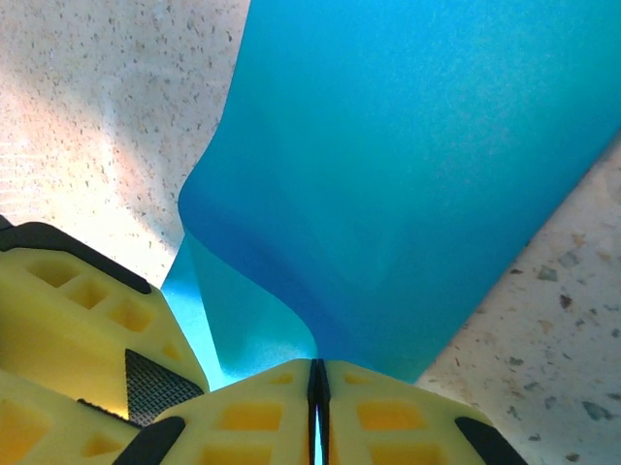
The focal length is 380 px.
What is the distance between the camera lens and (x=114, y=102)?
0.173m

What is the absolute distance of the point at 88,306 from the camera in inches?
4.01

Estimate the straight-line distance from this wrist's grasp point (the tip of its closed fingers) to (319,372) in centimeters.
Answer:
1.3

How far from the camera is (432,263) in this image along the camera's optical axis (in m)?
0.083

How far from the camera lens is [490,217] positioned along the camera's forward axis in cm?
7.3

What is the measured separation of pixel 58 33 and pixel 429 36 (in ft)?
0.699

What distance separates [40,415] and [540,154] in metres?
0.099

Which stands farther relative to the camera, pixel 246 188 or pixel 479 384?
pixel 246 188

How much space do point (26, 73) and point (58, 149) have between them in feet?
0.206

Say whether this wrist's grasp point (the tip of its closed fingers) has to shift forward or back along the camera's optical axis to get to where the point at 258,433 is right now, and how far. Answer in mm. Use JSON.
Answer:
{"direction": "back", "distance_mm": 35}

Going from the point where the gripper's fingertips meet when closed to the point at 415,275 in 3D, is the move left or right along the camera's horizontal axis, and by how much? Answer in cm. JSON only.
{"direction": "right", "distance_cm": 2.2}

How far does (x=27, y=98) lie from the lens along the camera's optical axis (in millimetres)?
257

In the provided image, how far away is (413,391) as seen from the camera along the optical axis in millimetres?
70

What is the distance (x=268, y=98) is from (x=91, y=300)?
74 millimetres

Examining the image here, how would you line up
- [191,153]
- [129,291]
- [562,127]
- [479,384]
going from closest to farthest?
[562,127] → [479,384] → [129,291] → [191,153]

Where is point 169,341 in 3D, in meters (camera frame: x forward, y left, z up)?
(0.098, 0.037, -0.027)

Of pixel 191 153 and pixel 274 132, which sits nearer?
pixel 274 132

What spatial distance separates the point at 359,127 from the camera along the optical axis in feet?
0.290

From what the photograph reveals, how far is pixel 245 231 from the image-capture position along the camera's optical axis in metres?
0.123

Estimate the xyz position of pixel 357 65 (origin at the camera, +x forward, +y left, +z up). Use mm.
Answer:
(85, -10, 39)

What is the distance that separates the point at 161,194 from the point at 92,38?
85mm

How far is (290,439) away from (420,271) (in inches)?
1.81

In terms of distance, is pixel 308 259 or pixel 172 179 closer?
pixel 308 259

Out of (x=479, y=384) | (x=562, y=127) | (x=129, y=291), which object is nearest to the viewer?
(x=562, y=127)

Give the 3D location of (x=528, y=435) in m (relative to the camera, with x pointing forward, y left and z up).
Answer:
(0.078, -0.045, -0.042)

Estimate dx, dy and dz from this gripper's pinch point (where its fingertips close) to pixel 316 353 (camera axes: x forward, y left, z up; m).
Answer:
(0.016, 0.000, 0.001)

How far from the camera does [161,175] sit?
157 mm
